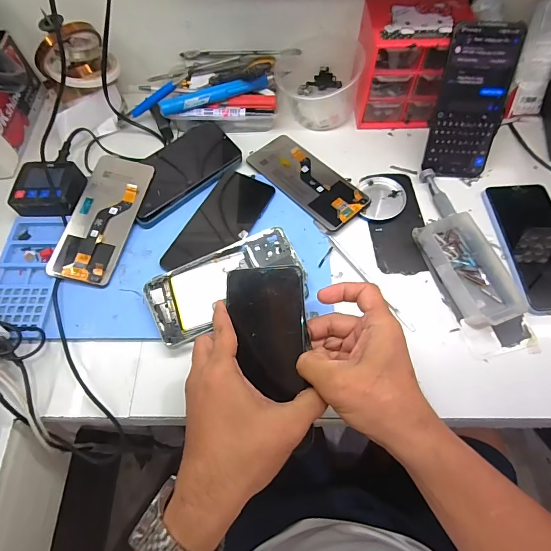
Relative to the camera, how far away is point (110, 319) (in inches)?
15.02

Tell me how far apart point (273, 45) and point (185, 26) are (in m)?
0.122

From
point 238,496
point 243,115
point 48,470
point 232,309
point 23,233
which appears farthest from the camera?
point 243,115

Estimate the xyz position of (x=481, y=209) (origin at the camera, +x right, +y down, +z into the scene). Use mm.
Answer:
(261, -84, 449)

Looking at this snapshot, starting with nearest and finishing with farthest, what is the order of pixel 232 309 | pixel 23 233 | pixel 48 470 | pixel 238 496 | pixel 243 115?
pixel 238 496
pixel 232 309
pixel 48 470
pixel 23 233
pixel 243 115

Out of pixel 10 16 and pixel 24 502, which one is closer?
pixel 24 502

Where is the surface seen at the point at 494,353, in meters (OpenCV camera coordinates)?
(0.228, 0.082, 0.370)

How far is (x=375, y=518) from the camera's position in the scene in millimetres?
439

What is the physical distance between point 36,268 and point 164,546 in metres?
0.328

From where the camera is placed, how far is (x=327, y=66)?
0.529 meters

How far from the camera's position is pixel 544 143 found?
1.619 ft

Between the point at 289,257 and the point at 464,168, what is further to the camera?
the point at 464,168

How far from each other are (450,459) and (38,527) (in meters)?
0.417

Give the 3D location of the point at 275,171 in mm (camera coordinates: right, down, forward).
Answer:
(0, -138, 473)

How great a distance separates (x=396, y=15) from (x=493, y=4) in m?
0.121

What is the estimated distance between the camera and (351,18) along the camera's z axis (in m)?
0.485

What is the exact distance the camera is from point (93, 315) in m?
0.383

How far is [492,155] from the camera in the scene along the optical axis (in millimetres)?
484

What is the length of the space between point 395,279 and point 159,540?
1.057ft

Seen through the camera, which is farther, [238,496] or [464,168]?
[464,168]

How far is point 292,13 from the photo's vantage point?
482 mm

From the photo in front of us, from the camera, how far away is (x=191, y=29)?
1.591ft

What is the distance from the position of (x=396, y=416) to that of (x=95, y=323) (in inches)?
12.22
